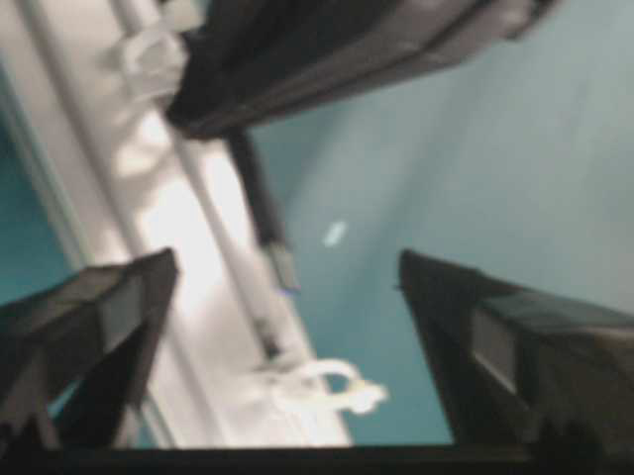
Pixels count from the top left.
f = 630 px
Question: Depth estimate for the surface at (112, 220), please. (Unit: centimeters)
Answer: approx. 19.9 cm

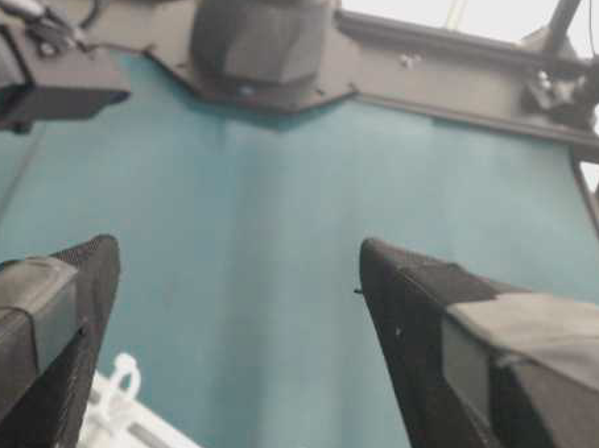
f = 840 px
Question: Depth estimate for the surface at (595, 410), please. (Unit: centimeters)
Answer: approx. 9.2 cm

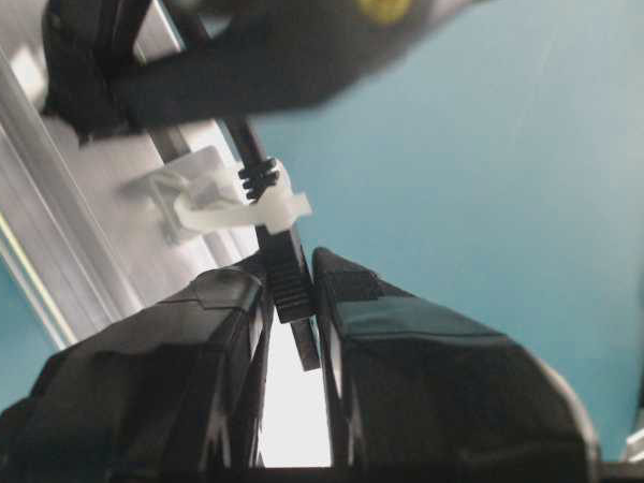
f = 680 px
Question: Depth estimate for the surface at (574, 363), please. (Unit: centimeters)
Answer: approx. 29.8 cm

